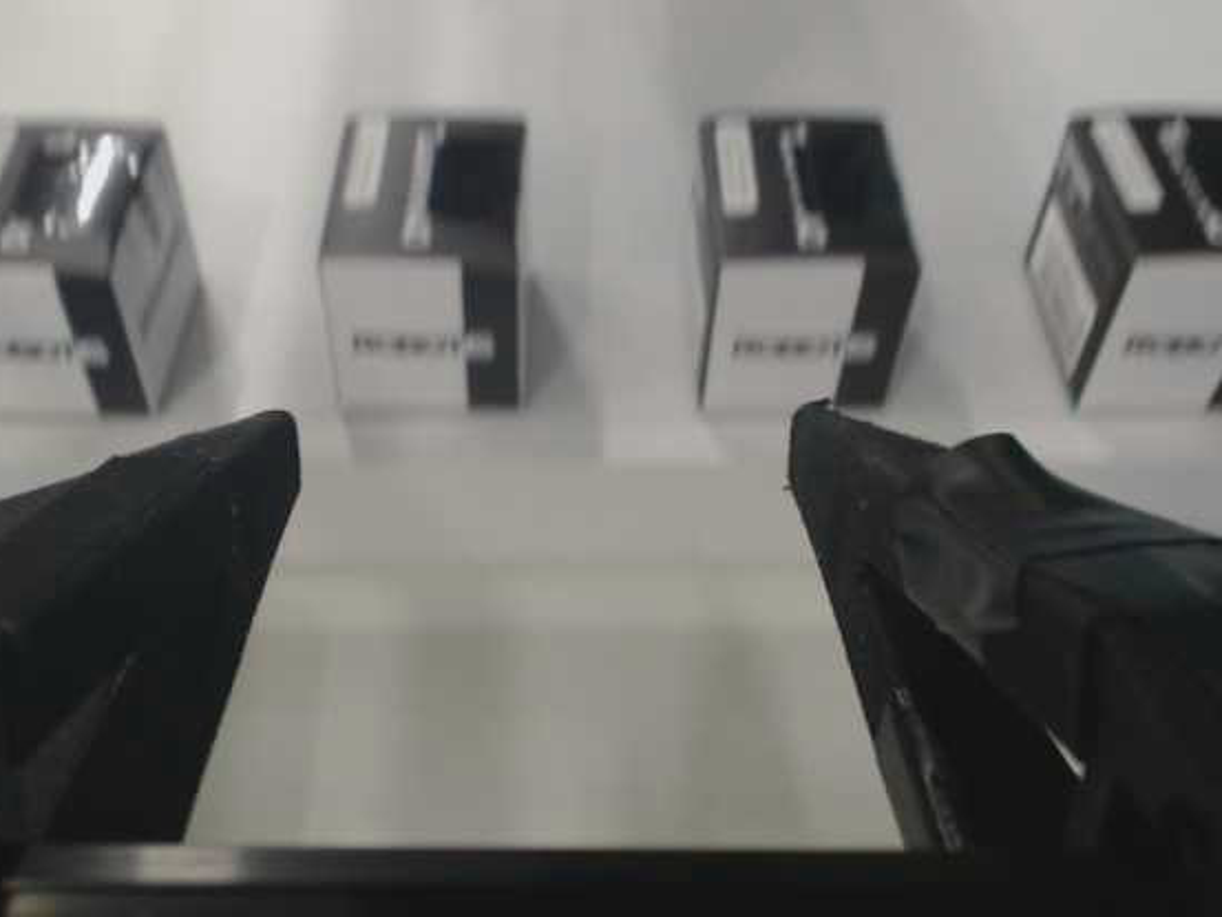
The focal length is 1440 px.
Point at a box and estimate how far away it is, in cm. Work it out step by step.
Position in the image: (60, 281)
Opposite edges: (58, 122), (58, 412)
Span in the image = 412 - 122 = 290 px
Real span ≈ 7.5 cm
Distance = focal length · real span / span in the image = 1440 · 7.5 / 290 = 37.2 cm
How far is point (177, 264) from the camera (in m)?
0.39
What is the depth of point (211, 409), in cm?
37.9
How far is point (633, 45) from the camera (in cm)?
49.5
